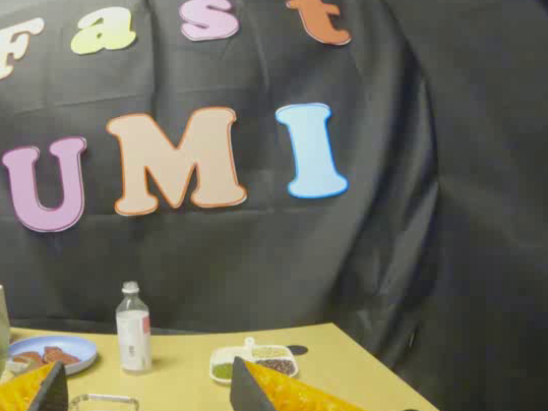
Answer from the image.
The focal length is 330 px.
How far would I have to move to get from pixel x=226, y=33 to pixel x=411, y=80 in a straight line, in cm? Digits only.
64.0
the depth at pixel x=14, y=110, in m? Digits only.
0.852
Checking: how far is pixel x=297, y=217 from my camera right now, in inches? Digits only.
36.3
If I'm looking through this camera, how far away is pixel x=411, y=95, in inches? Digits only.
38.5
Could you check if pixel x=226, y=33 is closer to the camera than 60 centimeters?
No.
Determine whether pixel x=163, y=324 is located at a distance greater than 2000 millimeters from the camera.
No.
